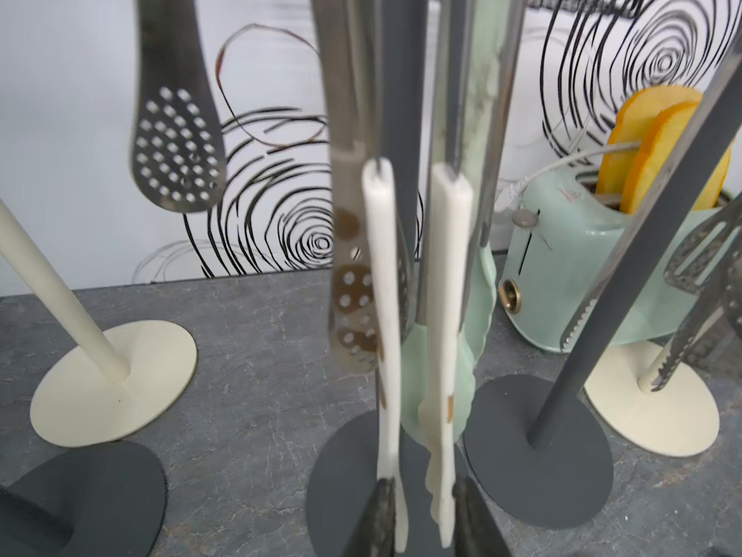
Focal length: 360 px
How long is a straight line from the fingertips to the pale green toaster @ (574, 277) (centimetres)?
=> 29.5
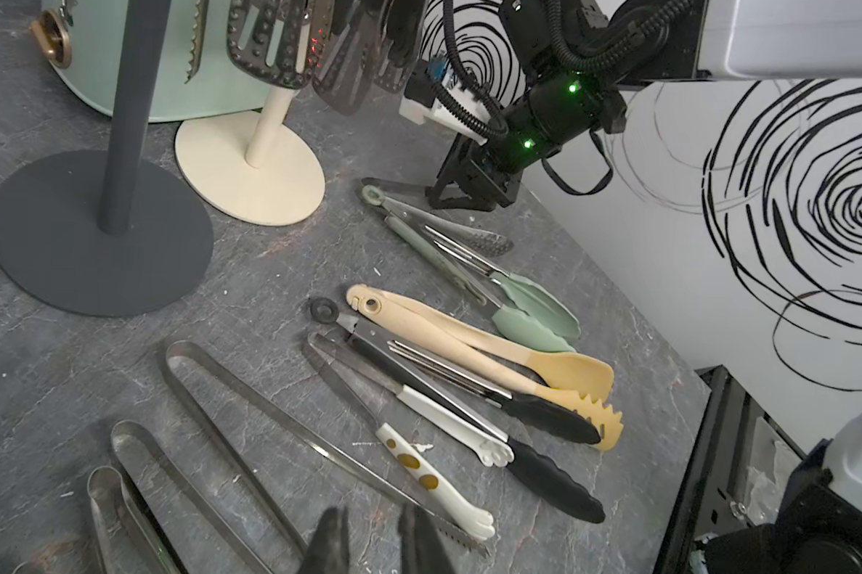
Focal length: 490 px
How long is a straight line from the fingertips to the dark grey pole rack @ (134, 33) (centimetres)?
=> 24.4
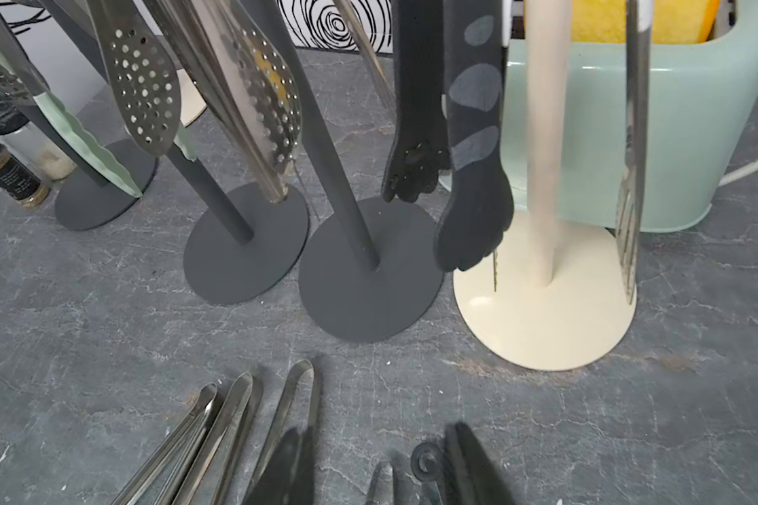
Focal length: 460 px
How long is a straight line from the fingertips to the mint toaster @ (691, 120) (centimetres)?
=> 28.1
